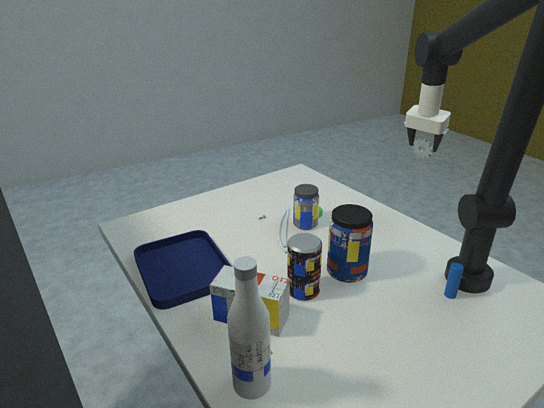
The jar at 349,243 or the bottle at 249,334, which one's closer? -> Looks like the bottle.
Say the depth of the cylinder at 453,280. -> Approximately 76.4 cm.
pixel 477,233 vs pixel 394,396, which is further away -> Pixel 477,233 sits farther back.
